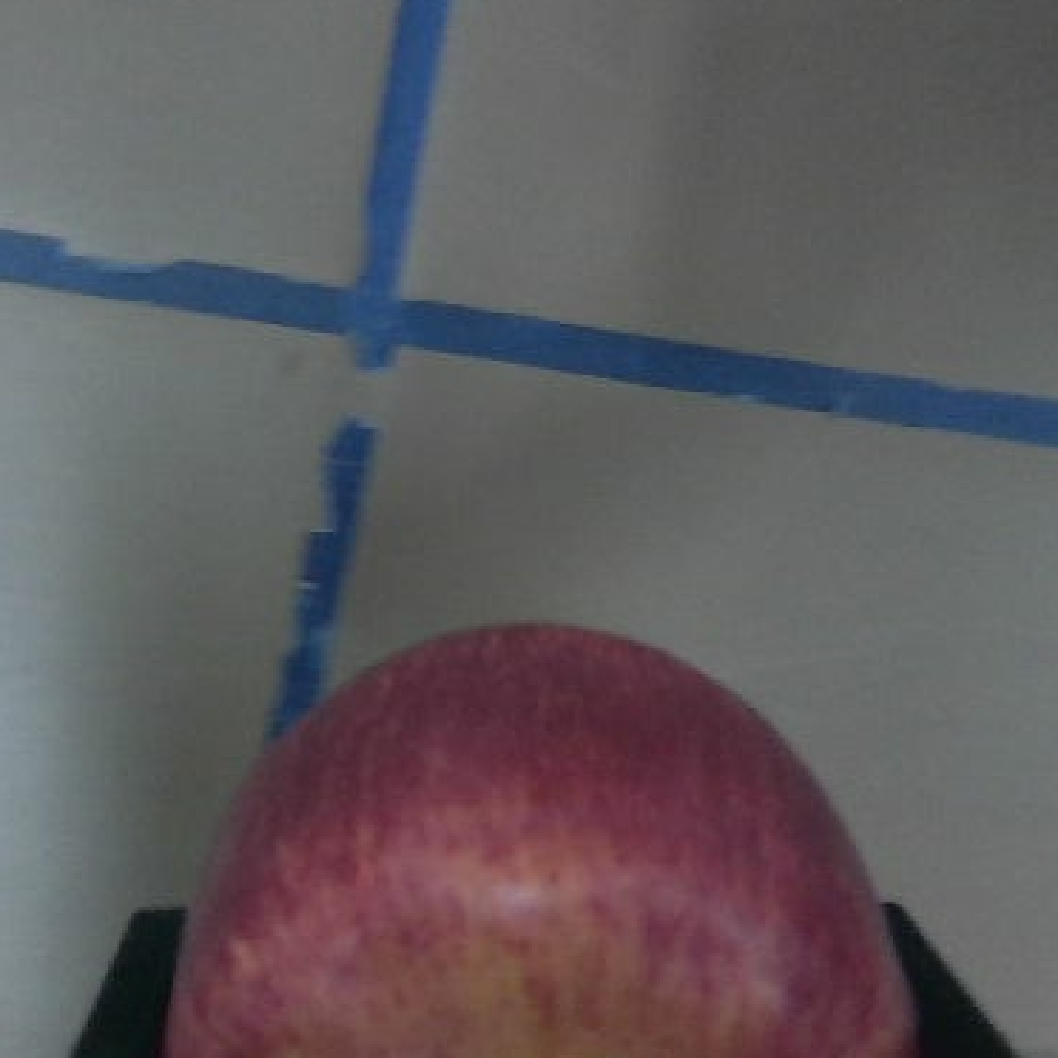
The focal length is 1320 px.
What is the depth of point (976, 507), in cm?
29.1
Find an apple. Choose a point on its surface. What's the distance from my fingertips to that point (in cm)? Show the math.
Where the fingertips would meet: pixel (510, 959), depth ≈ 16.0 cm
Apple: pixel (536, 905), depth ≈ 13.7 cm
Ahead = object depth − fingertip depth = 13.7 − 16.0 = -2.3 cm
Right of the fingertips ≈ 0.1 cm
Down from the fingertips ≈ -1.4 cm
Distance = √(ahead² + right² + down²) = √((-2.3)² + 0.1² + (-1.4)²) = 2.7 cm
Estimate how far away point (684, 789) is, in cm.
14.4
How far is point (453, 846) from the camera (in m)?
0.14
